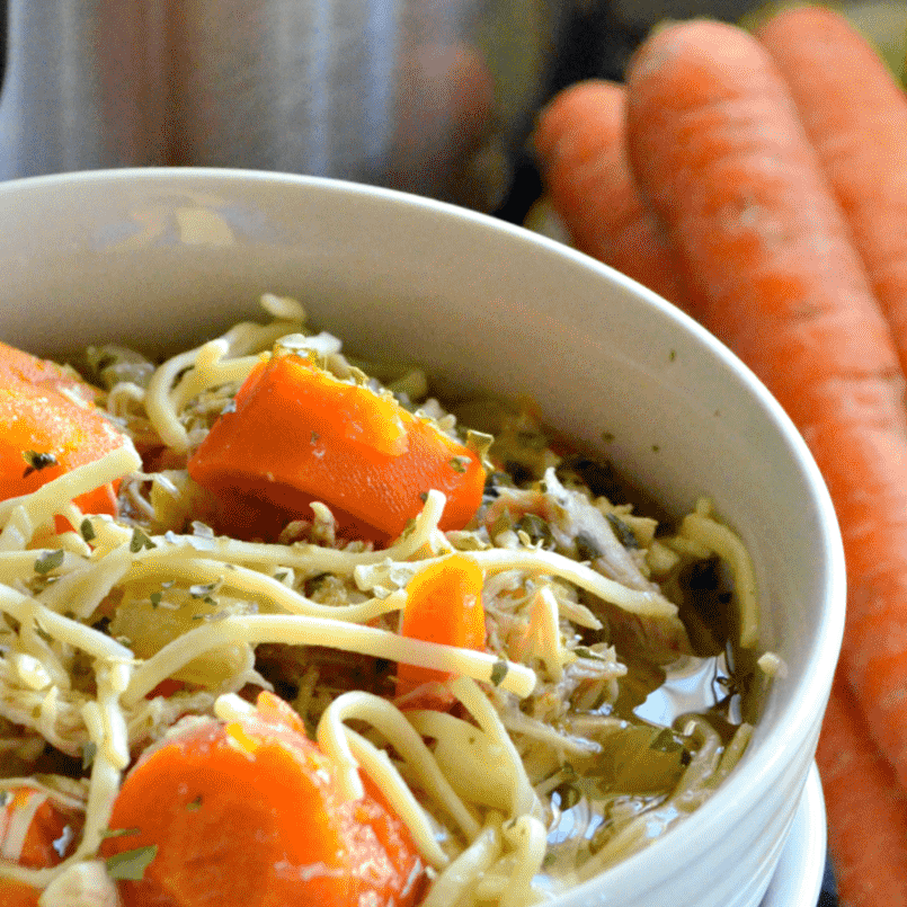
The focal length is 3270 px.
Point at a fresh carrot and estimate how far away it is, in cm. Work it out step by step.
Position in the image: (254, 848)
Edges: (115, 820), (421, 878)
Apparent size = √((421 - 115)² + (878 - 820)²) = 311 px
Actual size ≈ 4.1 cm
Distance from the camera = focal length × actual size / apparent size = 3270 × 4.1 / 311 = 43.1 cm
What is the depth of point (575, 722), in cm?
47.3
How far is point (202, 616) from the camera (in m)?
0.47
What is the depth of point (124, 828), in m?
0.43
